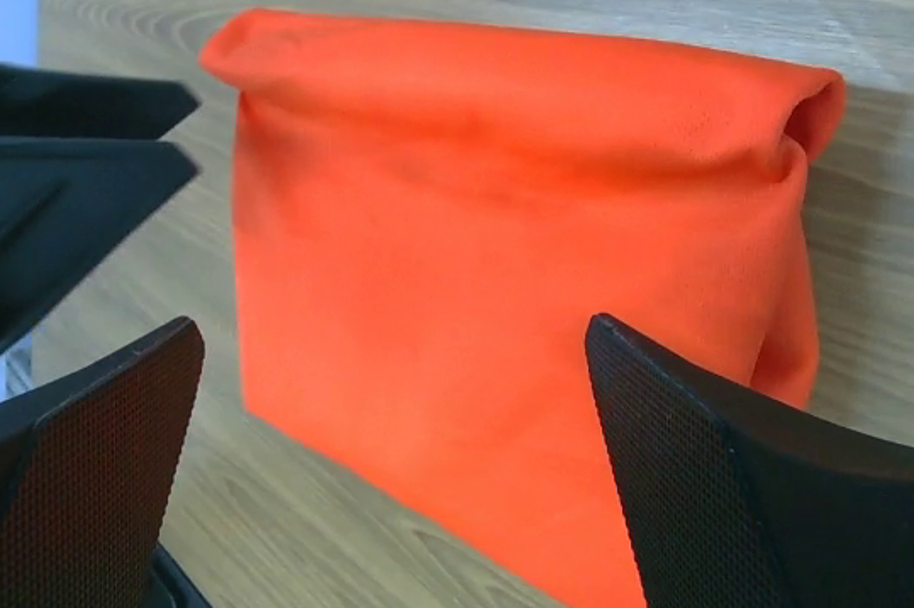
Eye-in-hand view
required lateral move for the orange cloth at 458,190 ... right
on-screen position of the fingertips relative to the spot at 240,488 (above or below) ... above
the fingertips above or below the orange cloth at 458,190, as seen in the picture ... below
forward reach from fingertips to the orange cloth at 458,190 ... 9 centimetres
